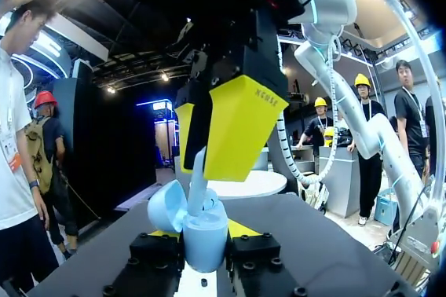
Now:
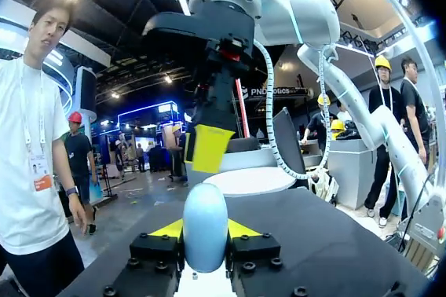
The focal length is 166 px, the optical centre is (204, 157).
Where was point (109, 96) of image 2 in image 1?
[105, 90]
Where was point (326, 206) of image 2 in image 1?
[316, 212]
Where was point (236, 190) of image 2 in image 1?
[225, 192]
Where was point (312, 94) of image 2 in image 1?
[308, 100]
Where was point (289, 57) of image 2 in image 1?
[287, 62]
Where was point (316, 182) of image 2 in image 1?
[306, 188]
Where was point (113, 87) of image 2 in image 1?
[109, 82]
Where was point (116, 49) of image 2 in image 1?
[115, 43]
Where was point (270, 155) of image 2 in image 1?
[264, 159]
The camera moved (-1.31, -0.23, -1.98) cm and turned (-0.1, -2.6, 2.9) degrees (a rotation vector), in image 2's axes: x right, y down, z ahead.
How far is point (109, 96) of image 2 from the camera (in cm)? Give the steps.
Match in image 1: (105, 90)
Lens distortion: too large to triangulate
Estimated depth ≈ 547.7 cm
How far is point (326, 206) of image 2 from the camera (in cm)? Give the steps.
Match in image 1: (316, 212)
Lens distortion: too large to triangulate
Estimated depth ≈ 41.4 cm
